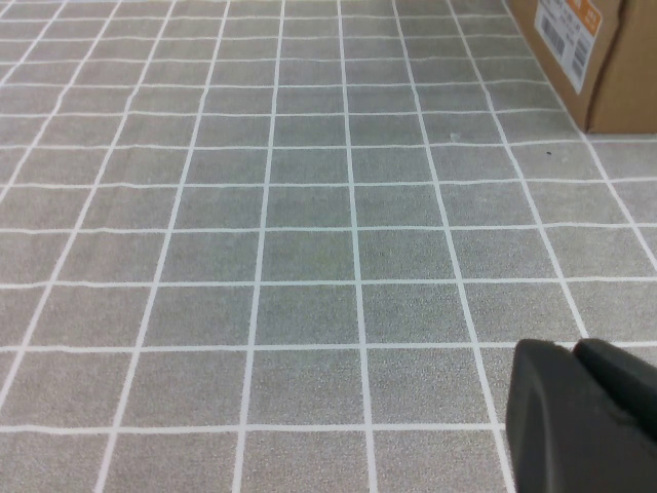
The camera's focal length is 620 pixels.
Operator: the depth at the point at (x=67, y=446)? Answer in a sentence.
Robot: The distance from the camera to the point at (x=67, y=446) comes out to 9.5 inches.
Operator: How far away does the point at (x=406, y=357) sit from the point where this was shot? Answer in a sentence.
Robot: As far as I can tell, the point at (x=406, y=357) is 10.6 inches from the camera.
Operator: From the camera, how far is the point at (x=627, y=187)? Answer in a sentence.
Robot: From the lens, the point at (x=627, y=187) is about 14.0 inches away.
Operator: Estimate how far from the lens the point at (x=53, y=51) is. Answer in a sentence.
Robot: Relative to the camera, the point at (x=53, y=51) sits at a depth of 19.3 inches.
Operator: Measured from the camera, is the point at (x=557, y=308) farther than the point at (x=435, y=468)?
Robot: Yes
Operator: The point at (x=623, y=341) and the point at (x=627, y=187): distance? Answer in a sentence.
Robot: The distance from the point at (x=623, y=341) to the point at (x=627, y=187) is 4.7 inches.
